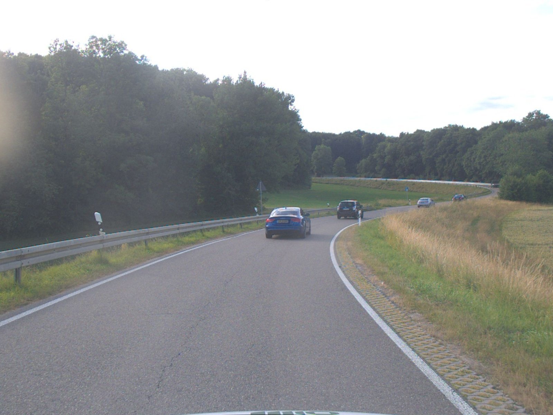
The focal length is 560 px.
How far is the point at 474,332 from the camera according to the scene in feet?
23.3

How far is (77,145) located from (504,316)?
222ft

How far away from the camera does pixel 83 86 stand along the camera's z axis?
2640 inches

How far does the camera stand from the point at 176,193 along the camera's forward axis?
76.3 metres

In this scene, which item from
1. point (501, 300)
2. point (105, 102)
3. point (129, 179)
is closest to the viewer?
point (501, 300)

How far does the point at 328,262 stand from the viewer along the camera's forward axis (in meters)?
15.7

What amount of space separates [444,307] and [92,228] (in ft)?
212

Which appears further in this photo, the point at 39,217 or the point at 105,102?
the point at 105,102

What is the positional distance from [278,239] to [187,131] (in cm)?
5066

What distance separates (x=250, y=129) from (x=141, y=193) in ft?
59.0

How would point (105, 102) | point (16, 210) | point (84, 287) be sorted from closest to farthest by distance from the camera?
point (84, 287) < point (16, 210) < point (105, 102)

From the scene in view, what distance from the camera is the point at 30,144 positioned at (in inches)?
2601

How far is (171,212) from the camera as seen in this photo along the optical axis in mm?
74565

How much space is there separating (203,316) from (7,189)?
6117 cm

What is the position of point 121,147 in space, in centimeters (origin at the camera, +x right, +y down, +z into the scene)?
(-2021, -745, 7243)

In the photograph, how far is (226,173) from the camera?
79.8m

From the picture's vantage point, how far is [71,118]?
6473 centimetres

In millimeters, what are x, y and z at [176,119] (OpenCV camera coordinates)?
(-13178, -11144, 73517)

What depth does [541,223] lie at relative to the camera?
62.3 metres

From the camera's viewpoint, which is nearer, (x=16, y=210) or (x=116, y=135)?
(x=16, y=210)

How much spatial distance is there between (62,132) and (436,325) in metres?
64.5

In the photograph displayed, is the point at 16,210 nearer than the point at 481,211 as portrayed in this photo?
Yes

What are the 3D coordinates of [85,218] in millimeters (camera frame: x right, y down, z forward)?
(-23512, 1310, 68101)
